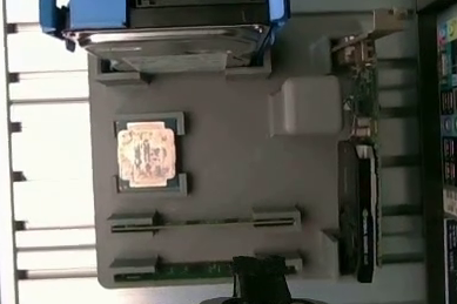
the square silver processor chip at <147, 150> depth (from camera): 35.1 centimeters
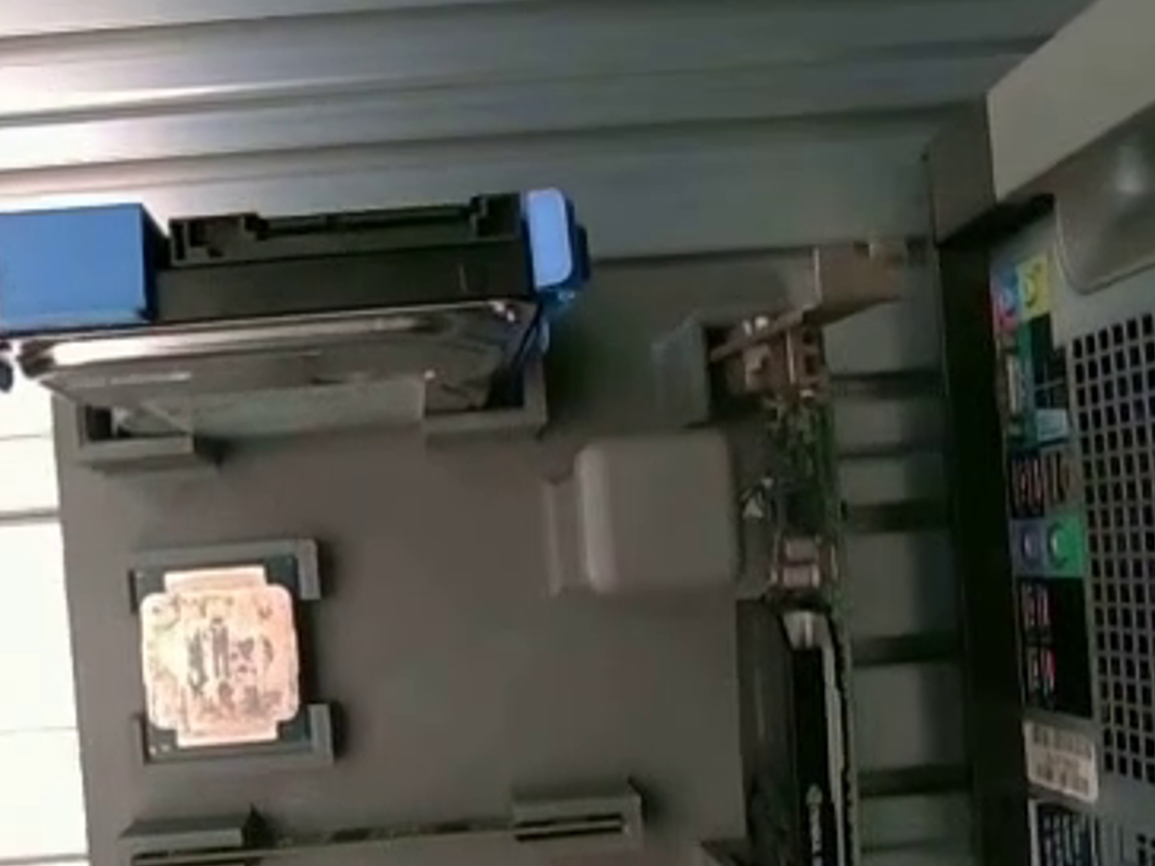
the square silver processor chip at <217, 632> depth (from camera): 35.1 centimeters
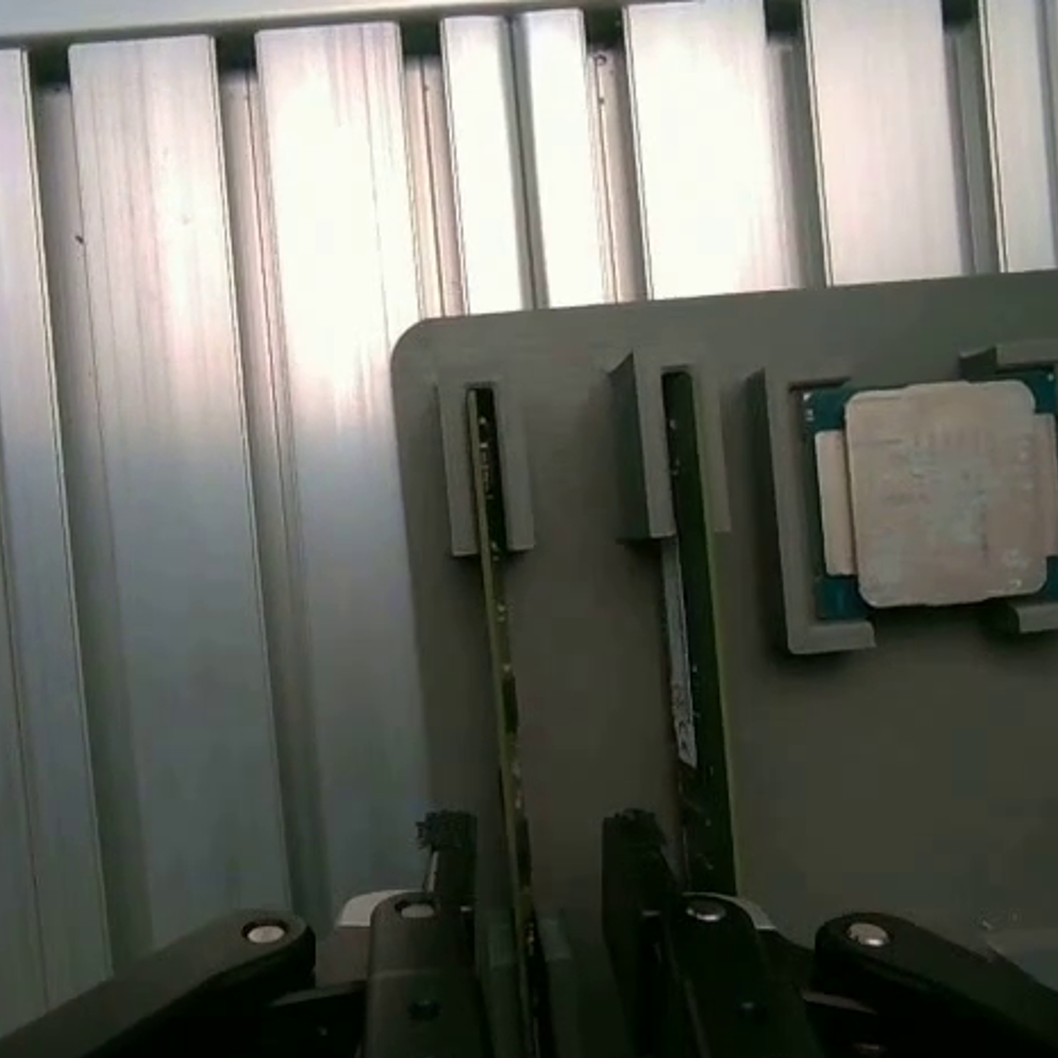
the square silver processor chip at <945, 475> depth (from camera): 17.4 centimeters
